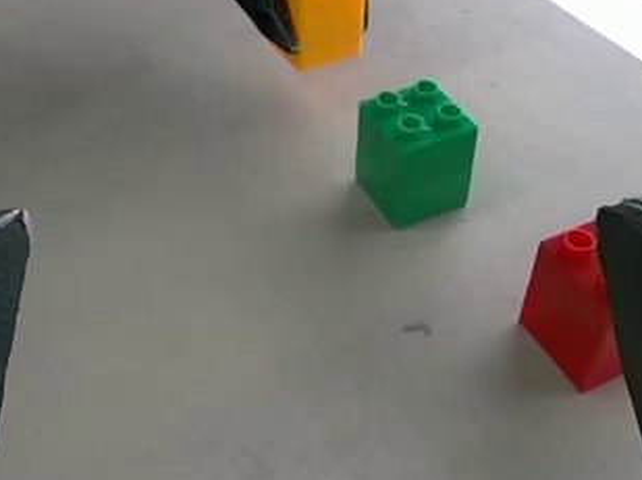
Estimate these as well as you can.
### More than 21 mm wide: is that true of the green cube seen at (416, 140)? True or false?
True.

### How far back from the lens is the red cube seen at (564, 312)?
~22.8 cm.

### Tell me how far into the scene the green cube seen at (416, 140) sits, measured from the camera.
~26.6 cm.

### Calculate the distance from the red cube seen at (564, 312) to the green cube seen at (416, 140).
~7.0 cm.

